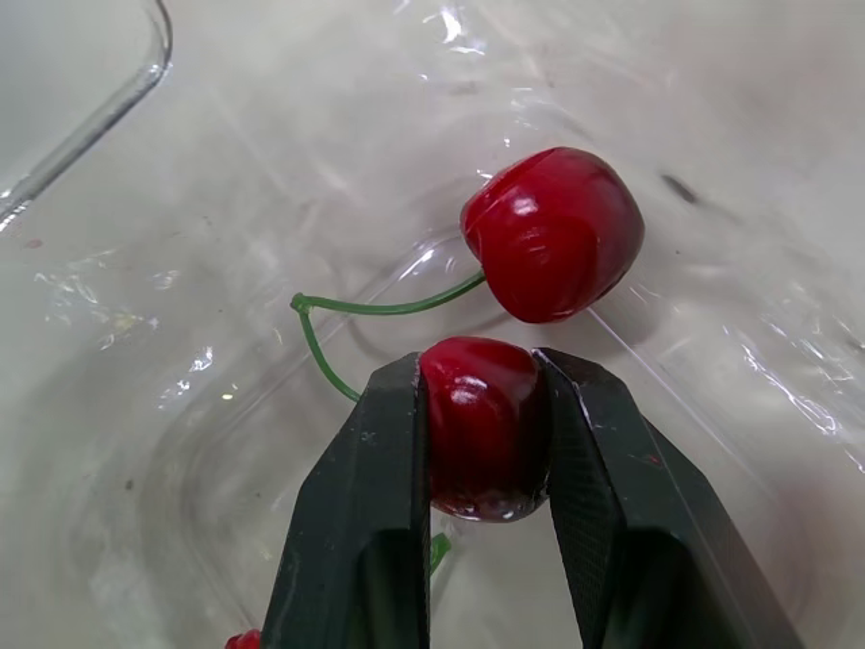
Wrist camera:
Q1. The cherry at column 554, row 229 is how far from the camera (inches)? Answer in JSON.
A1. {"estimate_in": 3.7}

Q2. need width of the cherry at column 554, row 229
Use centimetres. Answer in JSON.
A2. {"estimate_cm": 3.0}

